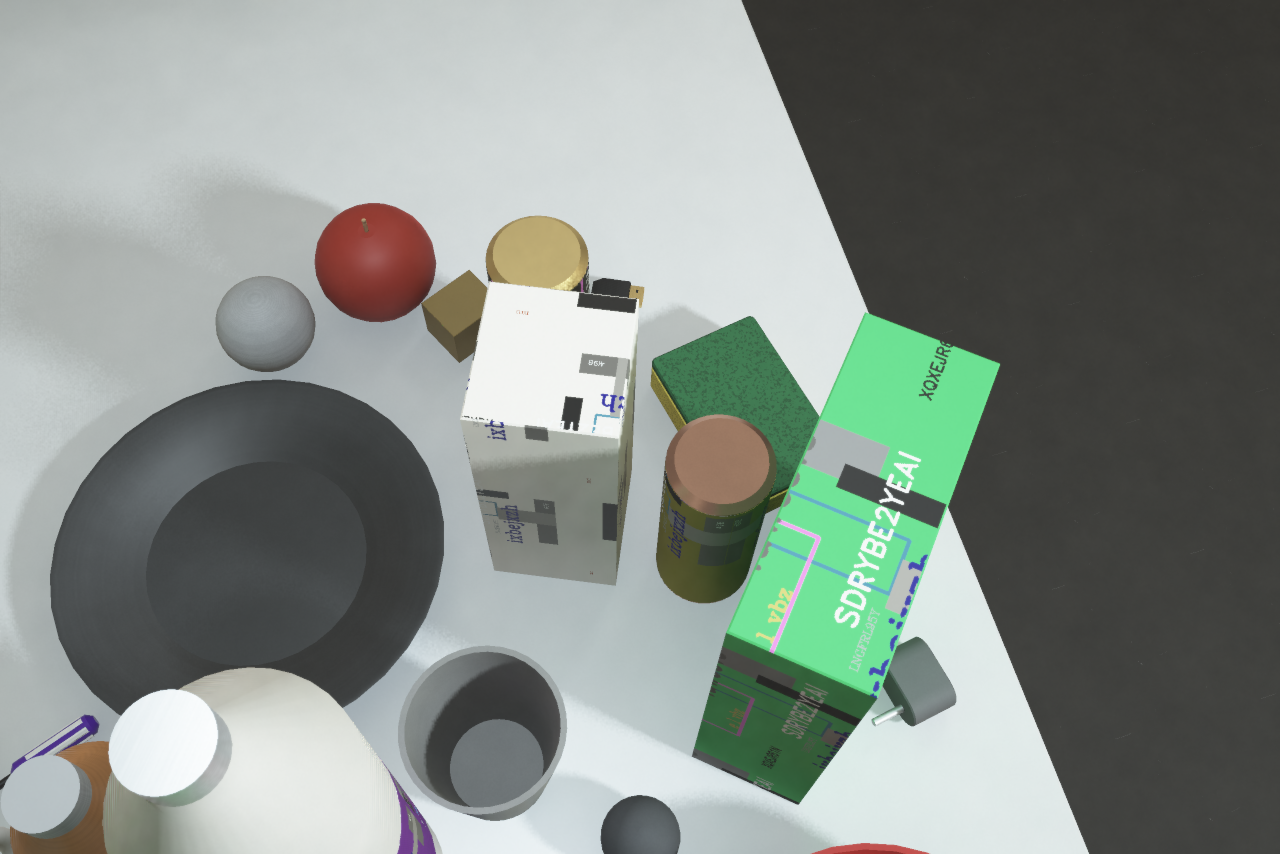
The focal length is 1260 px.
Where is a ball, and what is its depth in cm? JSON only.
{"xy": [640, 827], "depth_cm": 60.8}
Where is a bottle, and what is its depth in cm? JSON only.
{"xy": [252, 775], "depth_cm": 38.0}
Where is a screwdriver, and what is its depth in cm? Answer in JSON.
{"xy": [60, 741], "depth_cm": 64.8}
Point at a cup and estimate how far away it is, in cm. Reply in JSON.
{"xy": [483, 732], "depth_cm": 66.3}
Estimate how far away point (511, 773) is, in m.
0.654
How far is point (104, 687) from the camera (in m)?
0.654
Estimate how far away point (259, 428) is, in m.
0.733
